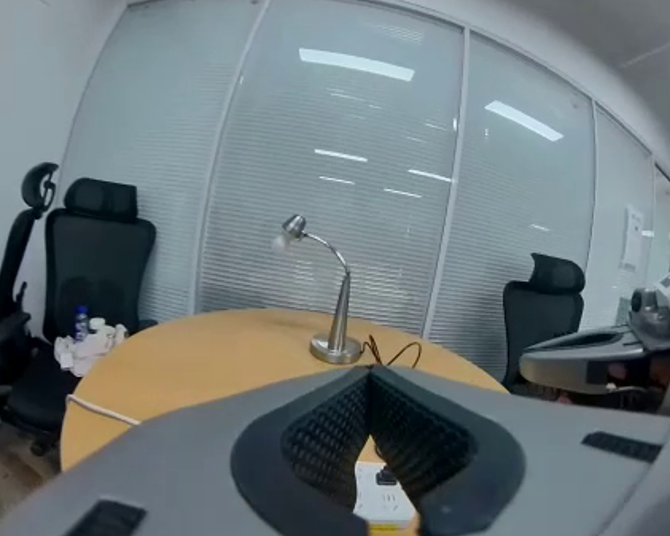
Prompt: Estimate, in the real 3D scene, the distance from pixel (x=234, y=132) to pixel (x=338, y=233). Round it.
Response: 65 centimeters

Prompt: Estimate, in the real 3D scene, the distance from pixel (x=416, y=72) to pixel (x=549, y=99). Round it.
Response: 90 centimeters

Prompt: Estimate, in the real 3D scene, the distance from pixel (x=570, y=177) to pixel (x=379, y=54). Round it.
Response: 130 centimeters

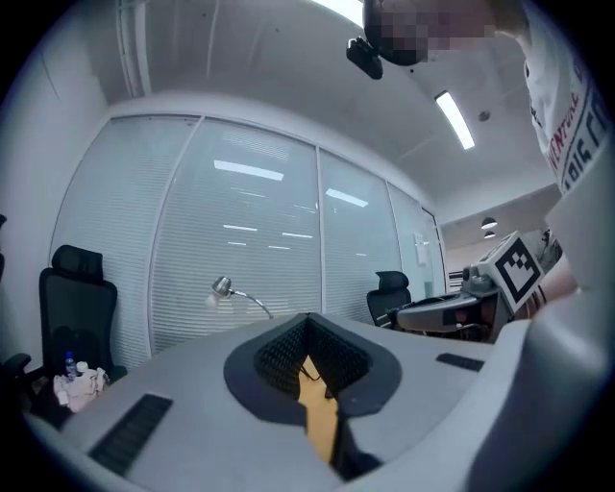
Prompt: Estimate, in the real 3D scene, the distance from pixel (x=440, y=237) to pixel (x=222, y=178). Round it.
Response: 395 centimeters

Prompt: Estimate, in the real 3D scene, the distance from pixel (x=426, y=249) to pixel (x=293, y=306). Round it.
Response: 233 centimeters

Prompt: Estimate, in the real 3D scene, the distance from pixel (x=334, y=192) to pixel (x=269, y=280). Round it.
Response: 93 centimeters

